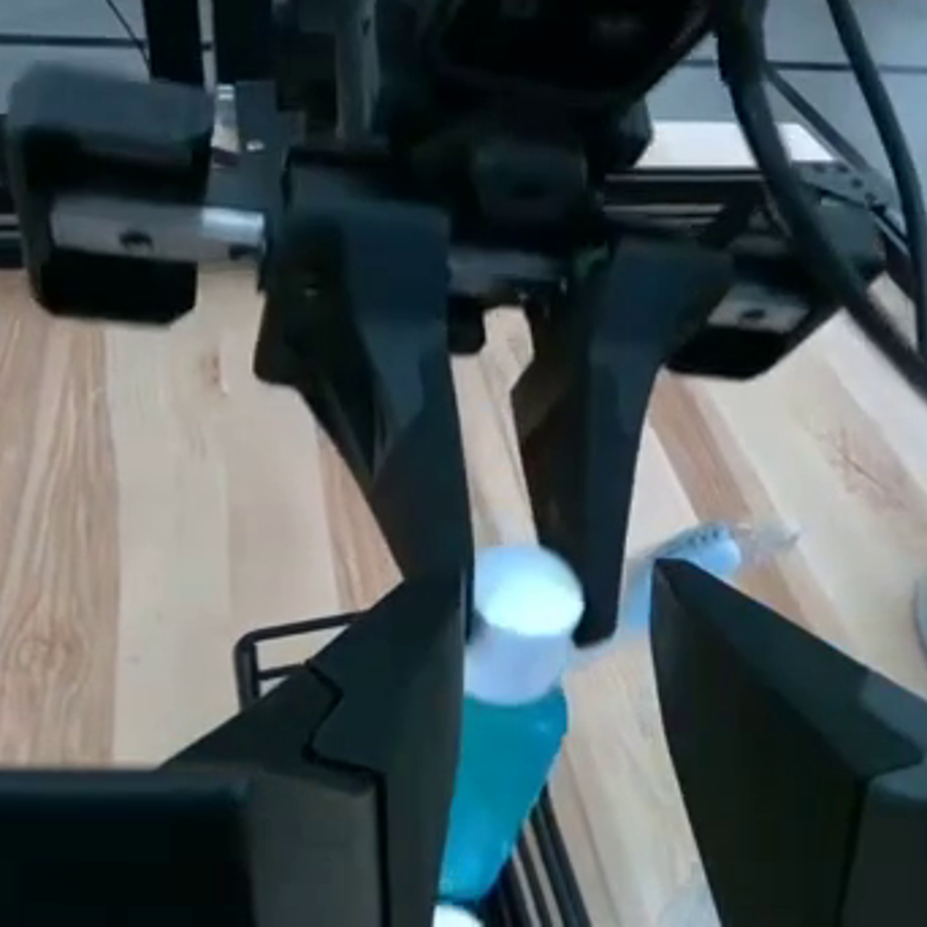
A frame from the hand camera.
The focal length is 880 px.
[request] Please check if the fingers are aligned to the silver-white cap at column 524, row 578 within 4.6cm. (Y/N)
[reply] Y.
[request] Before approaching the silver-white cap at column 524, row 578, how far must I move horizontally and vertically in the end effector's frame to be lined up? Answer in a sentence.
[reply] Move the gripper 0.1cm left and 2.2cm down.
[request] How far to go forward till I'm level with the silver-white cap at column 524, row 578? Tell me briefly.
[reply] 4.3cm in the pointing direction.
